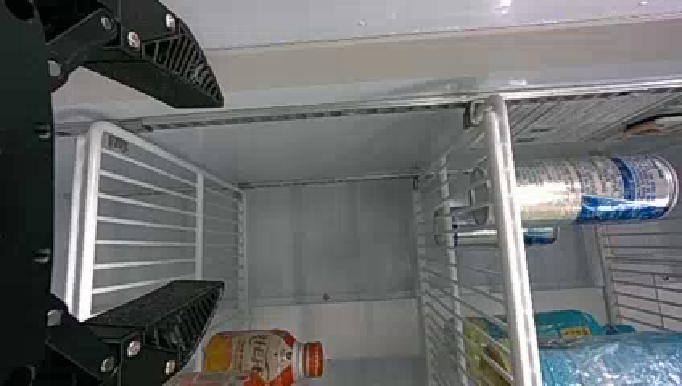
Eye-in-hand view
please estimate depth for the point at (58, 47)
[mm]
92 mm or so.
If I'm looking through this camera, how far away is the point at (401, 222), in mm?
It's about 561 mm away.
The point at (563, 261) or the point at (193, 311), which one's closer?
The point at (193, 311) is the nearer one.
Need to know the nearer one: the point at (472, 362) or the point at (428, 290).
The closer one is the point at (472, 362).
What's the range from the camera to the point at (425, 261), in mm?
It's roughly 528 mm from the lens.
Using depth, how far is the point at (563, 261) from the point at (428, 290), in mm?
Best guess: 229 mm.
